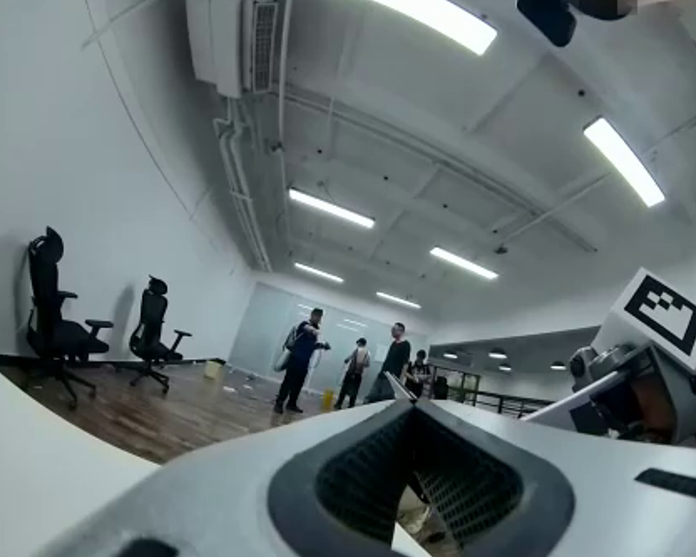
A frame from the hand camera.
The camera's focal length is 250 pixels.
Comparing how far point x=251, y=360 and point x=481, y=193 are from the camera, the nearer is point x=481, y=193.
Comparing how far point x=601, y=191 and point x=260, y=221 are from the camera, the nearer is point x=601, y=191.
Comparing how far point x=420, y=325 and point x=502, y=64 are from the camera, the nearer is point x=502, y=64.
